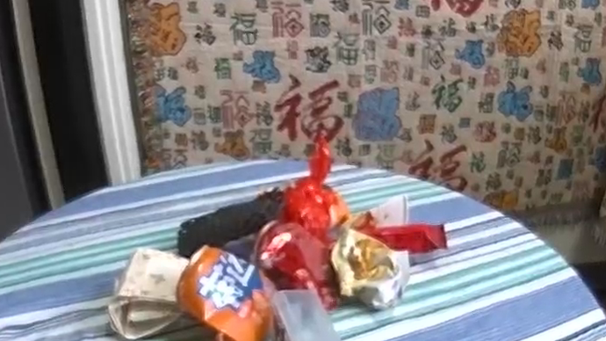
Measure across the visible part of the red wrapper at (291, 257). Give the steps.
Actual span ≈ 7.3 cm
Endpoints: (257, 242), (334, 276)
Span in the image = √((334 - 257)² + (276 - 242)²) = 84 px
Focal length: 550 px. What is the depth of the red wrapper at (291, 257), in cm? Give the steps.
Distance from the camera = focal length · actual span / span in the image = 550 · 7.3 / 84 = 47.8 cm
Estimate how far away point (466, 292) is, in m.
0.487
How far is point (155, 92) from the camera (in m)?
0.861
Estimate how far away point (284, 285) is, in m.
0.439
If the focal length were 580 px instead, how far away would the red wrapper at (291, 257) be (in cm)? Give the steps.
Distance from the camera = focal length · actual span / span in the image = 580 · 7.3 / 84 = 50.4 cm
